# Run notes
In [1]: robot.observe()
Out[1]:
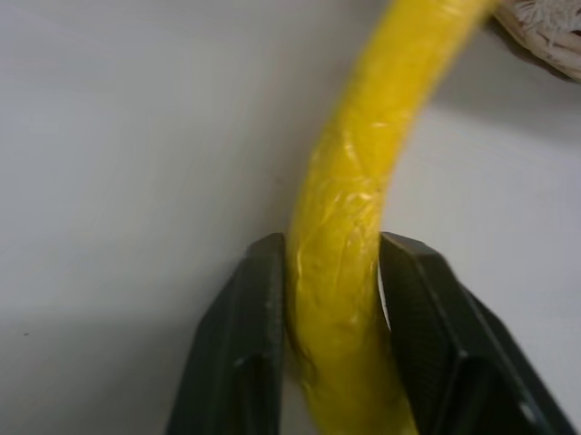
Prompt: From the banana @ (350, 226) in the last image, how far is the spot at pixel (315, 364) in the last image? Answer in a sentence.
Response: The straight-line distance between the banana @ (350, 226) in the last image and the spot at pixel (315, 364) in the last image is 3.1 centimeters.

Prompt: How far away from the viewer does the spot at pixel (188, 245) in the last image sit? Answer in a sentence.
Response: The spot at pixel (188, 245) in the last image sits 9.9 centimeters from the camera.

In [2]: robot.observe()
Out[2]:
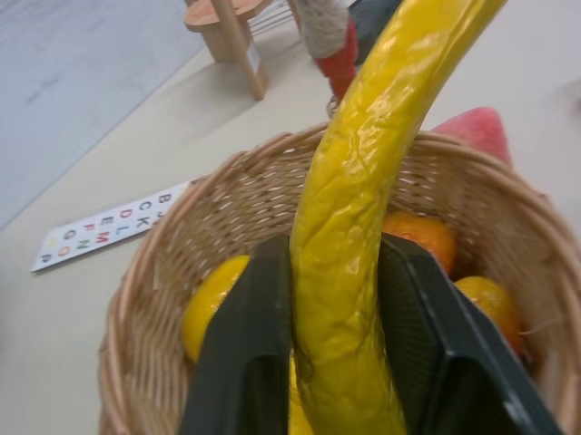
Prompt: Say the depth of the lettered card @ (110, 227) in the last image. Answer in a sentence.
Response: Seen from the camera, the lettered card @ (110, 227) in the last image lies at a depth of 41.9 centimeters.

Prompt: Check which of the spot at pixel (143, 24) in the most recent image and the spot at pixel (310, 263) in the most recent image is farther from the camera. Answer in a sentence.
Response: Between the spot at pixel (310, 263) in the most recent image and the spot at pixel (143, 24) in the most recent image, the one that lies farther from the camera is the spot at pixel (143, 24) in the most recent image.

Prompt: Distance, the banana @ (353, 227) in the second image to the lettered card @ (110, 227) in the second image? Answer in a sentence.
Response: The banana @ (353, 227) in the second image and the lettered card @ (110, 227) in the second image sit about 41.2 centimeters from each other.

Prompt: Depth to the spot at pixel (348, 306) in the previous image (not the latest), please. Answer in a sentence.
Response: The spot at pixel (348, 306) in the previous image (not the latest) sits 7.7 centimeters from the camera.

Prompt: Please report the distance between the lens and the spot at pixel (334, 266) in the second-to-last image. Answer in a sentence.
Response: Looking through the camera, the spot at pixel (334, 266) in the second-to-last image is about 7.7 centimeters away.

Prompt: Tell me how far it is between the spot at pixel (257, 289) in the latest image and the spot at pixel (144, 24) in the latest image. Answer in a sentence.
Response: From the spot at pixel (257, 289) in the latest image to the spot at pixel (144, 24) in the latest image it is 72.7 centimeters.

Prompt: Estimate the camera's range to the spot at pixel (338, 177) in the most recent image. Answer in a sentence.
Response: The spot at pixel (338, 177) in the most recent image sits 7.5 centimeters from the camera.

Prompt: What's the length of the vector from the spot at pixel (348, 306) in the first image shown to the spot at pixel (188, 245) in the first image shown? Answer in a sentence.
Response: Going straight from the spot at pixel (348, 306) in the first image shown to the spot at pixel (188, 245) in the first image shown covers 4.8 centimeters.

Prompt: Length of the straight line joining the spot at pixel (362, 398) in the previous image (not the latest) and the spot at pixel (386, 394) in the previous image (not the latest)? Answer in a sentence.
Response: The distance separating the spot at pixel (362, 398) in the previous image (not the latest) and the spot at pixel (386, 394) in the previous image (not the latest) is roughly 0.5 centimeters.

